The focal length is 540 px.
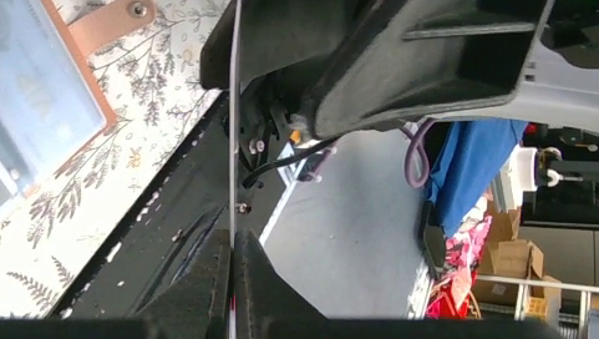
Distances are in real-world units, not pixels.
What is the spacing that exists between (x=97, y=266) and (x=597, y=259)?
552.6cm

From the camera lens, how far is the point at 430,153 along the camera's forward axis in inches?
36.05

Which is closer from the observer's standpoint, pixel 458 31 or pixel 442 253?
pixel 458 31

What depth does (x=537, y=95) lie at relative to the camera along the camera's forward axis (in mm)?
431

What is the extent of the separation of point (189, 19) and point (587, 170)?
4.160 feet

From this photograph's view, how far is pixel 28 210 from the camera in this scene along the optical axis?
0.926 ft

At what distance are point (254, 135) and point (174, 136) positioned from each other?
0.296ft

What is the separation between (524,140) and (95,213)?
1262 millimetres

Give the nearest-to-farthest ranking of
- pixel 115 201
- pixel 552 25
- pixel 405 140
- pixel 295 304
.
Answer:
pixel 295 304, pixel 552 25, pixel 115 201, pixel 405 140

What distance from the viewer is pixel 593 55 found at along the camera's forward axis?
27.8 centimetres

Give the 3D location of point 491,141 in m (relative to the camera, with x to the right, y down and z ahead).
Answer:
(0.339, -0.050, 0.995)

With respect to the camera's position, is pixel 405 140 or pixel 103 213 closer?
pixel 103 213

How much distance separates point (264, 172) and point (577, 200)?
540.1 cm

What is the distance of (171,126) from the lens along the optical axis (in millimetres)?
384

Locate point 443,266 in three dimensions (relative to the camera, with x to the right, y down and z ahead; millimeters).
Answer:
(245, 166, 951)

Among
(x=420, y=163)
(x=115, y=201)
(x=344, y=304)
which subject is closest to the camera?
(x=115, y=201)

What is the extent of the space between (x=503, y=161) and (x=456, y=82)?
0.972 m

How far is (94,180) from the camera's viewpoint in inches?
12.70

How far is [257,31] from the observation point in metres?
0.154

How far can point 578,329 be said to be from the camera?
4.292 m

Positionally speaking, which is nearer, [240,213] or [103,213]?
[103,213]

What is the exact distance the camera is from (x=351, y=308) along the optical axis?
0.656m

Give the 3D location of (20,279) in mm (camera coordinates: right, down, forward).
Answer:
(-153, 61, 278)
